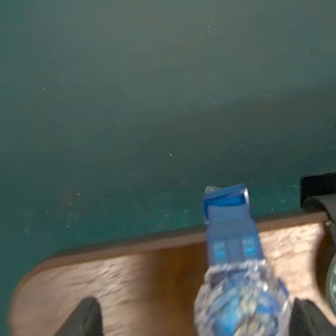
(1) checking depth order, the spot at pixel 98,23 or the spot at pixel 251,326 nearer the camera? Answer in a sentence.
Solution: The spot at pixel 251,326 sits closer.
(2) The spot at pixel 284,38 or the spot at pixel 201,314: which one is farther away from the camera? Answer in a sentence.
Solution: I'd go with the spot at pixel 284,38.
(3) between the blue watch at 244,320 and the spot at pixel 25,239 which is further from camera
Answer in a sentence.
Solution: I'd go with the spot at pixel 25,239.
(4) Along the viewing direction, how far away is the wooden stand at 133,288? Tell me briefly.
Solution: About 16.0 cm.
(5) Distance from the spot at pixel 201,314 to the blue watch at 244,320? Tell me briefly.
Solution: Somewhere around 1.6 cm.
(6) Judging from the image, how far is the spot at pixel 189,254 from the wooden stand at 133,288? Tell me briefly.
Solution: Around 2.7 cm, point to point.
